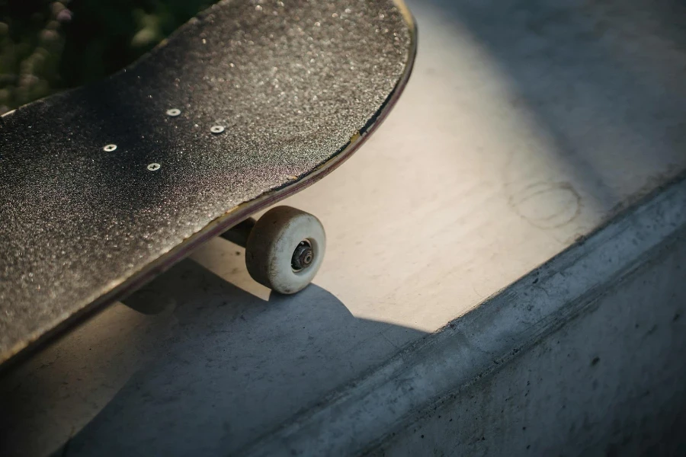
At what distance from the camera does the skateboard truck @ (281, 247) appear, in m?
0.590 metres
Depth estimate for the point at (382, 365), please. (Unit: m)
0.574 metres
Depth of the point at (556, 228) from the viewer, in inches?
26.6 inches
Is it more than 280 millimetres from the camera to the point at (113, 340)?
Yes
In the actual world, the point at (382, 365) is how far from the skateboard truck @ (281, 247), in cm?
9.4 centimetres
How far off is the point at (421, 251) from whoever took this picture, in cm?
66.7 centimetres
